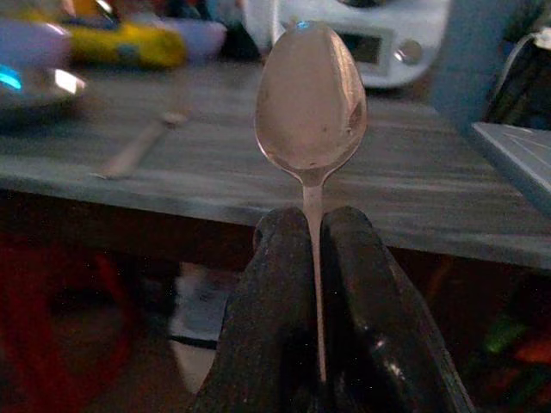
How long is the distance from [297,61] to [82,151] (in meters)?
0.260

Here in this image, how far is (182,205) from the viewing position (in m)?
0.266

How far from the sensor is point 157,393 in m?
0.842

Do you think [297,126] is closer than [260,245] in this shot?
No

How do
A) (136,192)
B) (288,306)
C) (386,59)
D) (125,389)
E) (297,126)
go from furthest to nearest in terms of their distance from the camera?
(125,389)
(386,59)
(136,192)
(297,126)
(288,306)

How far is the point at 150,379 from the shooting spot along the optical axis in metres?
0.866

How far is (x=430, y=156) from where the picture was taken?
0.389 m

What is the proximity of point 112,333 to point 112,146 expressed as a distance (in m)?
0.709

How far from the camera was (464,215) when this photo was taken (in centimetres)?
28.2

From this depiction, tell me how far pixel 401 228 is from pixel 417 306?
0.208 m

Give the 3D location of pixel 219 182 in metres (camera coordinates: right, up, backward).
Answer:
(-0.046, 0.013, -0.288)

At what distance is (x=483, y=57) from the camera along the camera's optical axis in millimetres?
808

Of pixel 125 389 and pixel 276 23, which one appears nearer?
pixel 276 23

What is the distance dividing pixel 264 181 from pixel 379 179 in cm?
10.8

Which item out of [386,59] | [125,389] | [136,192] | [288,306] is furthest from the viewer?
[125,389]

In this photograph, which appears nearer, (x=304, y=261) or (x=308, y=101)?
(x=304, y=261)

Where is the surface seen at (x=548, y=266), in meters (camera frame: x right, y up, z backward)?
(0.203, -0.050, -0.257)

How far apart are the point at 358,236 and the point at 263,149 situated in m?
0.062

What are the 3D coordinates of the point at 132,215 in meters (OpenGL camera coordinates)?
(-0.115, -0.013, -0.279)

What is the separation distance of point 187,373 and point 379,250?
87.2 cm

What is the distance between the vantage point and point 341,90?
12.4 centimetres

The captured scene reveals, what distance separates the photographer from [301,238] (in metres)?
0.079

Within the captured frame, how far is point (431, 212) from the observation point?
0.280 m
